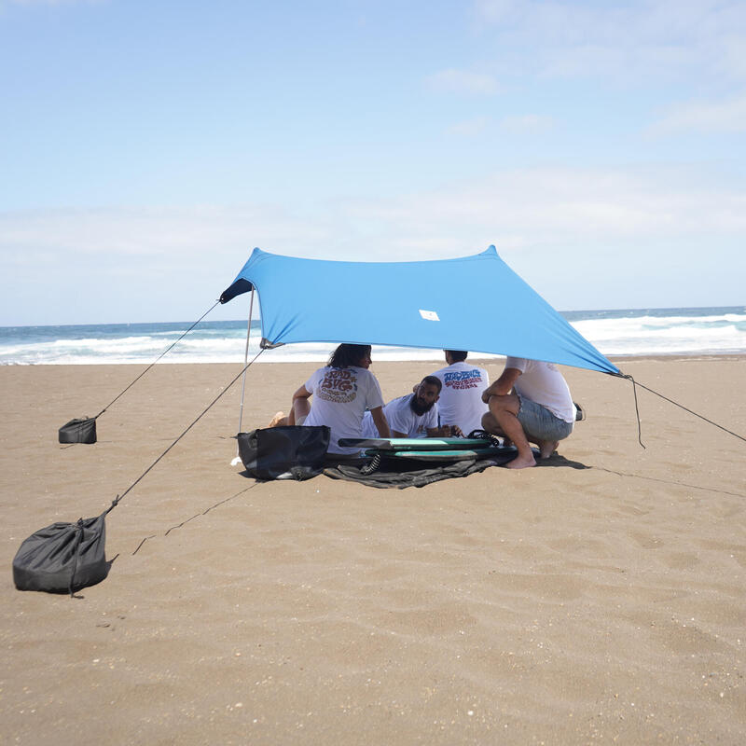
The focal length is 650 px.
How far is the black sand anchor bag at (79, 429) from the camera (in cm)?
553.5
